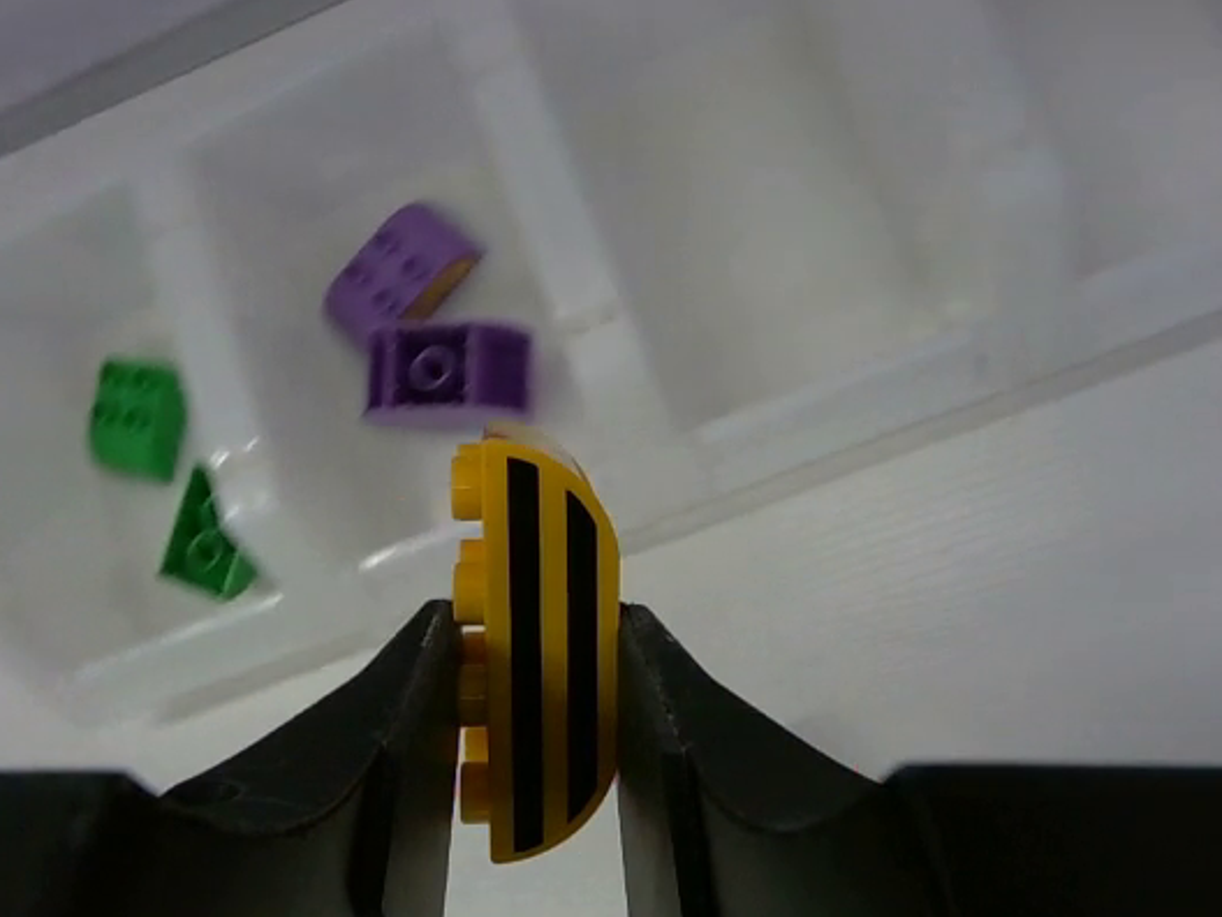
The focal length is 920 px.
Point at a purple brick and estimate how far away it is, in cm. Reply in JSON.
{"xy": [417, 255], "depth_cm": 33.8}
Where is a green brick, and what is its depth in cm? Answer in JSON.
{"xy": [135, 431], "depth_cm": 36.1}
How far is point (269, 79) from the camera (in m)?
0.303
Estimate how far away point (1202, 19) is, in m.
0.304
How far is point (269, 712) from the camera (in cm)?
36.1
